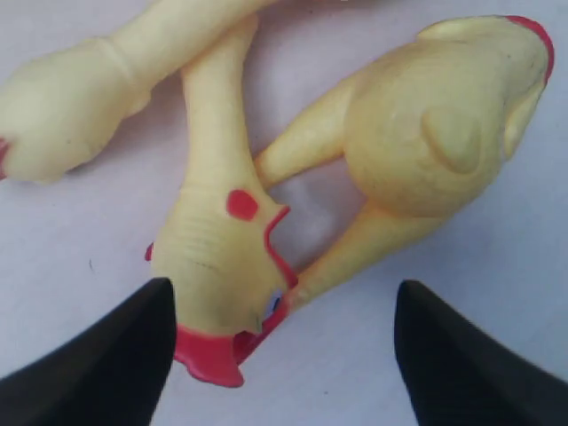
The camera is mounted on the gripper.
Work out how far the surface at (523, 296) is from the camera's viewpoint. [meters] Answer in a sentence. Measured from the camera, the surface at (523, 296) is 0.265 meters away.
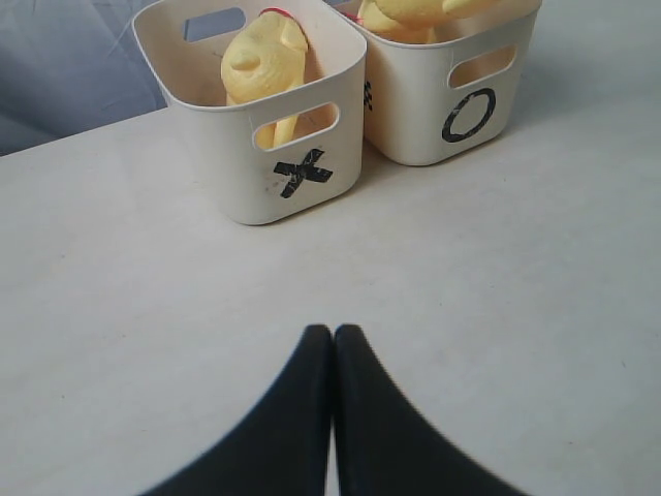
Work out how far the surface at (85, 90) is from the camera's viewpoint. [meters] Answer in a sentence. Measured from the camera, the surface at (85, 90) is 0.785 meters away.
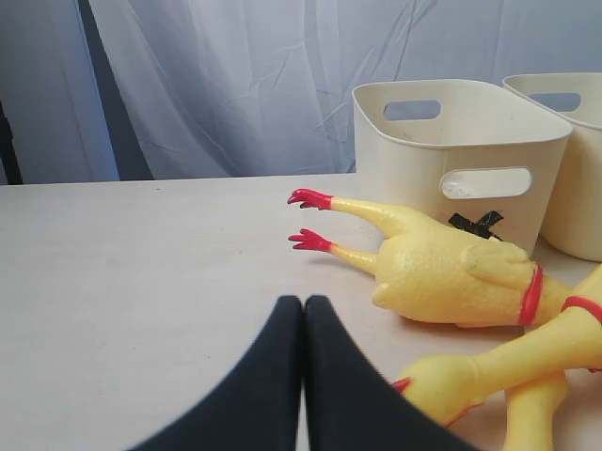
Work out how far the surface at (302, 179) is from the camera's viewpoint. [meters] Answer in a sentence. Measured from the camera, the surface at (302, 179) is 0.684 meters away.
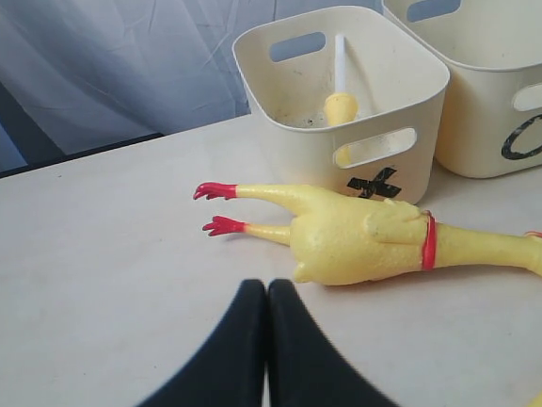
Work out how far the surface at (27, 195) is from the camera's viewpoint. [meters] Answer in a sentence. Measured from the camera, the surface at (27, 195) is 0.625 meters away.
